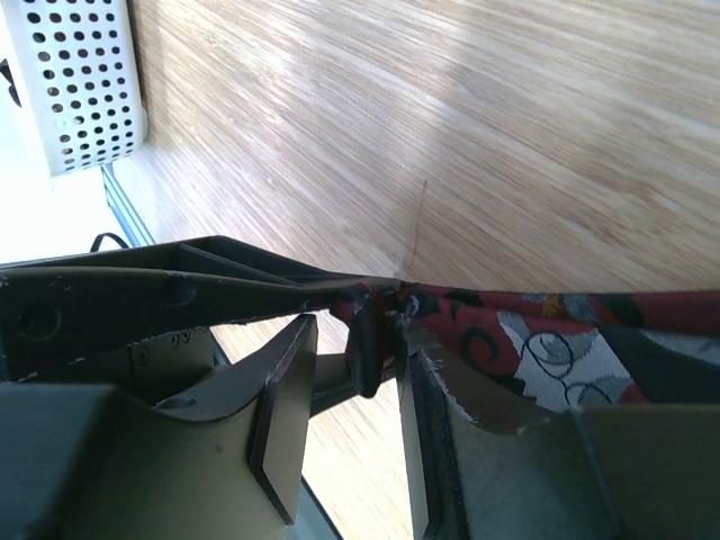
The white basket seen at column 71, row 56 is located thirty-one centimetres from the end effector's fingertips.
